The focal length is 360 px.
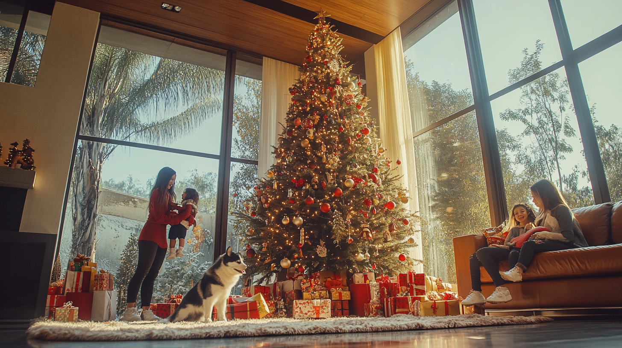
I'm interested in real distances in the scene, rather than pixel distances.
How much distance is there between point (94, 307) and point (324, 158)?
251cm

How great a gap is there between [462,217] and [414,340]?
3.24 metres

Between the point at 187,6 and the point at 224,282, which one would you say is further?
the point at 187,6

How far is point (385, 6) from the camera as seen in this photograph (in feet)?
15.9

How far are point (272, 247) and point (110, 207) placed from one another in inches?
89.3

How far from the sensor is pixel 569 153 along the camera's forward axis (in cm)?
339

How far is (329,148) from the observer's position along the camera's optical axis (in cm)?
385

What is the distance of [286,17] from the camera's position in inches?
199

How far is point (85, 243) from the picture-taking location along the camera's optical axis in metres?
4.23

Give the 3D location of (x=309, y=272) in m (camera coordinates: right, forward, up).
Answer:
(-0.02, 3.56, -0.98)

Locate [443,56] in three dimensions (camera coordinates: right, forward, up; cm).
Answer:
(174, 473, 155)

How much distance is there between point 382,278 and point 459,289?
2.18 feet

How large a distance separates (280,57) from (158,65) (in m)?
1.89

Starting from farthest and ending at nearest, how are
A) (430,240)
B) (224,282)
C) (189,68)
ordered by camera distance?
1. (189,68)
2. (430,240)
3. (224,282)

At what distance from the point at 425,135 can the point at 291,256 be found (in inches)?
100

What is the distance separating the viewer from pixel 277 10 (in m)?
4.89

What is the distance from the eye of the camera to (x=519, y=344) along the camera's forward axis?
991mm

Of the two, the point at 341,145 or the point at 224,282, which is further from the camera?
the point at 341,145

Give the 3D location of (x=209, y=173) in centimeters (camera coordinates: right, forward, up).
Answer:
(-146, 516, 1)

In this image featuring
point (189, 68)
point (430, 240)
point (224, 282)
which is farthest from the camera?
point (189, 68)

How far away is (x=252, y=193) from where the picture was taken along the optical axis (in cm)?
526

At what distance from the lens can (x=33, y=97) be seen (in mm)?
4238

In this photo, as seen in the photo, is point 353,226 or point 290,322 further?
point 353,226
